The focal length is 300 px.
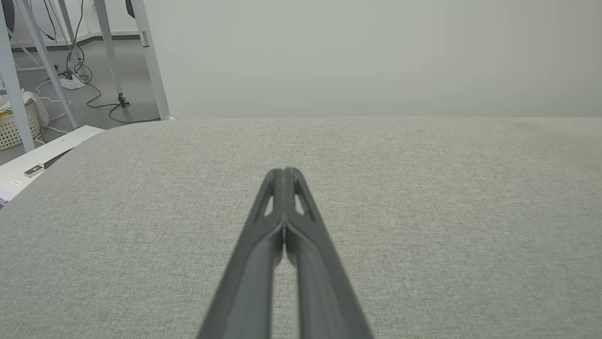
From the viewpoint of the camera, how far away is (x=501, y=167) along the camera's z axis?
13.22 inches

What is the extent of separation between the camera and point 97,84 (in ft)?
4.89

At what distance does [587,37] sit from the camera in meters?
0.57

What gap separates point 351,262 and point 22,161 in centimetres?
81.5

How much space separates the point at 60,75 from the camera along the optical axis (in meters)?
1.52

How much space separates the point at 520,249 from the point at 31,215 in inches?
17.53

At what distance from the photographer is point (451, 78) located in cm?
62.0

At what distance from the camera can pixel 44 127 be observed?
41.71 inches

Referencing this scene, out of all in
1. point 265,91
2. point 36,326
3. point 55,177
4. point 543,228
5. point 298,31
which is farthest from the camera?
point 265,91

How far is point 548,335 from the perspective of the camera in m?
0.20

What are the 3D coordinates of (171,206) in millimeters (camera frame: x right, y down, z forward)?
(-124, 36, 272)

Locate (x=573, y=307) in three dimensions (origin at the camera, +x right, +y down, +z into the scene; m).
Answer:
(0.185, 0.093, 0.210)

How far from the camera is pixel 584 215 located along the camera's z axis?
0.28 meters

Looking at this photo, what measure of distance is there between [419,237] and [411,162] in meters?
0.11

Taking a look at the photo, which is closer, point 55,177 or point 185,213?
point 185,213

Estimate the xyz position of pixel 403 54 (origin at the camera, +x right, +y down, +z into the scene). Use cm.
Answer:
(20.2, -22.9, 59.4)

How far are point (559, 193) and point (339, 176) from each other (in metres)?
0.21

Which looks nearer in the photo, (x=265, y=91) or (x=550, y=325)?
(x=550, y=325)

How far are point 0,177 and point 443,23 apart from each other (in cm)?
98.0

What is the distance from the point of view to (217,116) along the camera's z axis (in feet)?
2.24

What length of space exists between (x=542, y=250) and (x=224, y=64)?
58.6cm

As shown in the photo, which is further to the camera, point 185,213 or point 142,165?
point 142,165

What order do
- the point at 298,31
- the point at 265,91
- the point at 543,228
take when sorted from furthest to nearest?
the point at 265,91, the point at 298,31, the point at 543,228
